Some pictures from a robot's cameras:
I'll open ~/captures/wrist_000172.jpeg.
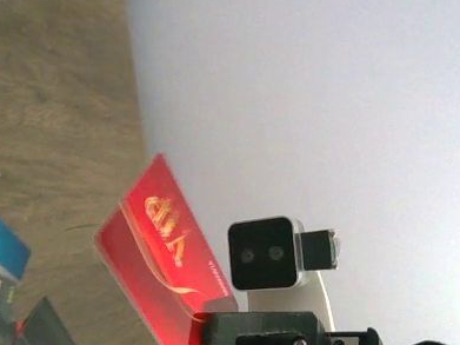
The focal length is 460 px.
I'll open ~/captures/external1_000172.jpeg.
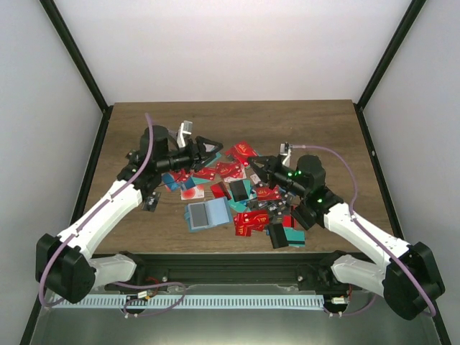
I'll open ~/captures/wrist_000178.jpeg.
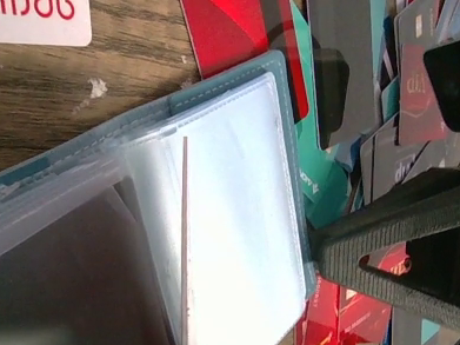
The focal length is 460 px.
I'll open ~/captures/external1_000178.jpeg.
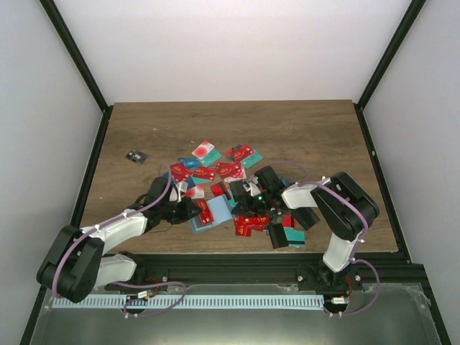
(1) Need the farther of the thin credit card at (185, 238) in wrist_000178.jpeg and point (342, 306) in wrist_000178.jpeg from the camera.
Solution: Point (342, 306) in wrist_000178.jpeg
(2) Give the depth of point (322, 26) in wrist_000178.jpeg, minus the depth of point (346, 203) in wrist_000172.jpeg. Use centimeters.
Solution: -52.6 cm
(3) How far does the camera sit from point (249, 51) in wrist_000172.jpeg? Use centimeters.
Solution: 77.6 cm
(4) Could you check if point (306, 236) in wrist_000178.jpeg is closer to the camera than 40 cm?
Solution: Yep
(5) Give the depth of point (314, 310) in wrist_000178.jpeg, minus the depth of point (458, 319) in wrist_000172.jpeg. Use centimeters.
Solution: -46.0 cm
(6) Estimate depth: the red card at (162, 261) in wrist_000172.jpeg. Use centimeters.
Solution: 16.3 cm
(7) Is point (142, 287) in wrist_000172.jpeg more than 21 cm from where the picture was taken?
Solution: Nope
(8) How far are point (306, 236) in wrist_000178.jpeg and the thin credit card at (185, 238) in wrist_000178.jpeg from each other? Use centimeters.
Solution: 8.0 cm
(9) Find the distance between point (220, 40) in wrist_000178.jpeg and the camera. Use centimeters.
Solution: 15.2 cm
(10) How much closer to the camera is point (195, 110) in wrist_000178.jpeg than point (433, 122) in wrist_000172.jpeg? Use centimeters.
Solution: 56.5 cm
